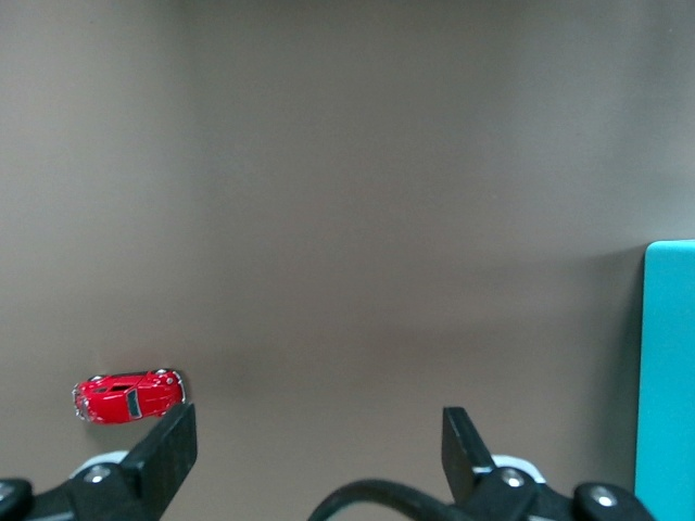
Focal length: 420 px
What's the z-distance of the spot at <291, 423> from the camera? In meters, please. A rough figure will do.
About 0.45 m
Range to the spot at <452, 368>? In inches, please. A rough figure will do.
About 18 in
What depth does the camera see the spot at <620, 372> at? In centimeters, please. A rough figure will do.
About 45 cm
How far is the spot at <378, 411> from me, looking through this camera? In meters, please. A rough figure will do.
About 0.45 m
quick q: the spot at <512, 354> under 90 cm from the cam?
Yes
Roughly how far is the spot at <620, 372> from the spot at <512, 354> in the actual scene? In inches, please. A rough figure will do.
About 5 in
